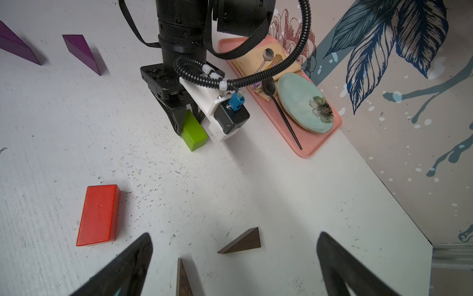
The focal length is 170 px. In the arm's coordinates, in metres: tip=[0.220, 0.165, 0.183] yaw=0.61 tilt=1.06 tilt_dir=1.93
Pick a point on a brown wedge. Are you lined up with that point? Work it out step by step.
Brown wedge: at (242, 243)
Where the gripper would land if lowered vertically: (184, 247)
Error right in the picture ≈ 0.076 m
Error up in the picture ≈ 0.006 m
Picture right, in the arm's axes = (cos(yaw), sin(yaw)) = (cos(0.61), sin(0.61)) = (0.820, 0.573)
Picture up, in the arm's axes = (-sin(yaw), cos(yaw)) = (-0.573, 0.820)
Move = error right × picture right + error up × picture up = 0.076 × (0.820, 0.573) + 0.006 × (-0.573, 0.820) = (0.059, 0.048) m
Target = tip + move = (0.220, 0.165) + (0.059, 0.048) = (0.279, 0.213) m
Length of the move = √(0.059² + 0.048²) = 0.076 m
Lined up (within 0.02 m)? 0.076 ≥ 0.02, so no
